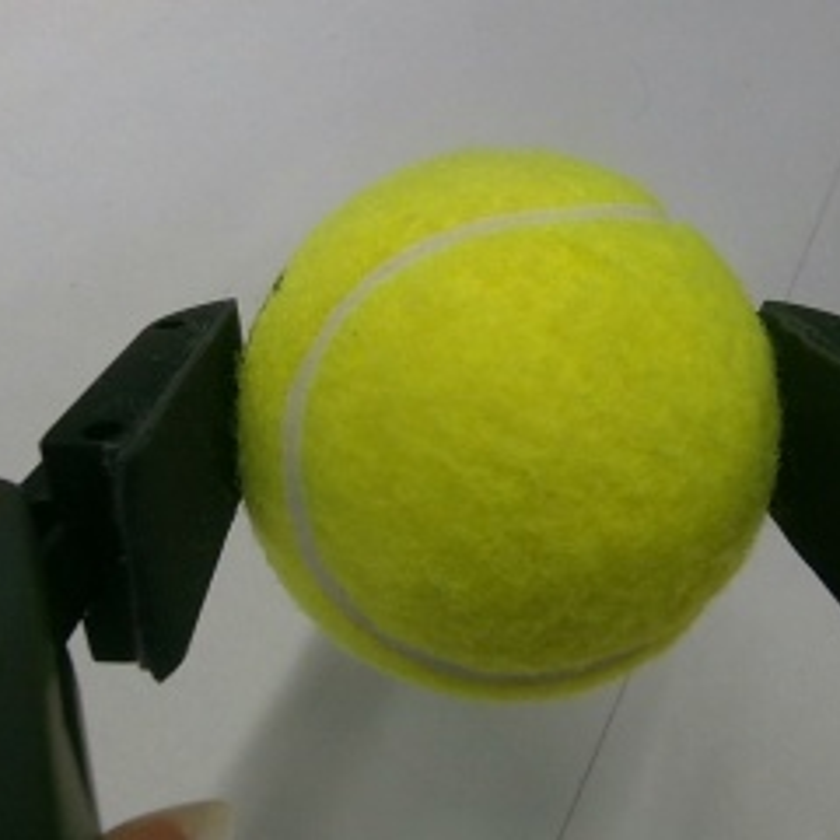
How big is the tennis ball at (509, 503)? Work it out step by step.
True size ≈ 6.5 cm
Edge pixels: (509, 152), (509, 694)
Size in the image = 694 - 152 = 542 px
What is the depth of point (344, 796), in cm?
14.2
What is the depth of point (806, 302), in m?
0.23
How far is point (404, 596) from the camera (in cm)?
8.5
